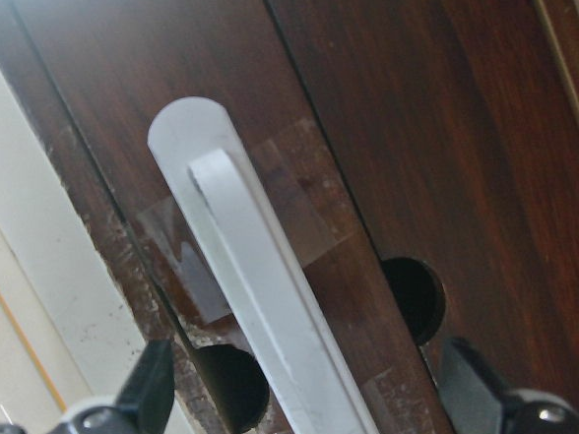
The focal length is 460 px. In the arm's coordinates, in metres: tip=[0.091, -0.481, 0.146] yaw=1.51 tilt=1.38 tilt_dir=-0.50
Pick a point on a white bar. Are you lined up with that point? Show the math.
White bar: at (195, 144)
Where the gripper would land, going straight down: (323, 329)
Error right in the picture: about -0.074 m
Error up in the picture: about 0.018 m
Picture right, in the arm's axes = (cos(yaw), sin(yaw)) = (cos(1.51), sin(1.51)) = (0.061, 0.998)
Picture up, in the arm's axes = (-sin(yaw), cos(yaw)) = (-0.998, 0.061)
Move = error right * picture right + error up * picture up = -0.074 * (0.061, 0.998) + 0.018 * (-0.998, 0.061) = (-0.022, -0.073) m
New position = tip + move = (0.091, -0.481) + (-0.022, -0.073) = (0.069, -0.554) m
Length of the move = sqrt((-0.022)^2 + (-0.073)^2) = 0.076 m
Lined up (within 0.02 m)? 0.076 >= 0.02, so no
